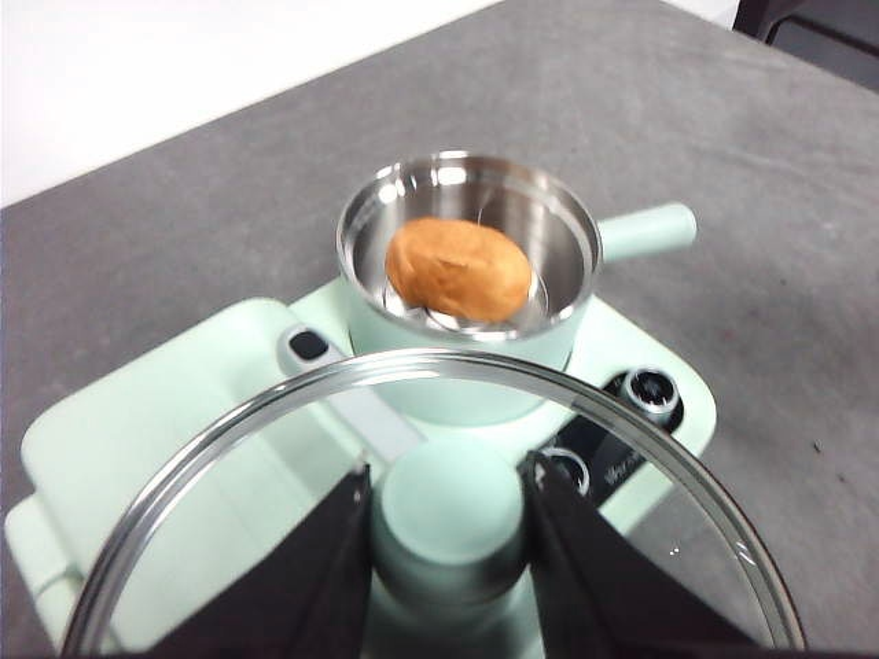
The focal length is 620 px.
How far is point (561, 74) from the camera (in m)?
0.752
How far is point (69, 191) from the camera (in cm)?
58.5
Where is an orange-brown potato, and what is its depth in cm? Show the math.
Location: (459, 271)
Opposite edges: (387, 249), (529, 286)
Span in the image = sqrt((529 - 387)^2 + (286 - 249)^2) = 147 px
Real span: about 8.9 cm
Distance from the camera = focal length * real span / span in the image = 620 * 8.9 / 147 = 37.5 cm
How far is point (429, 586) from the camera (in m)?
0.100
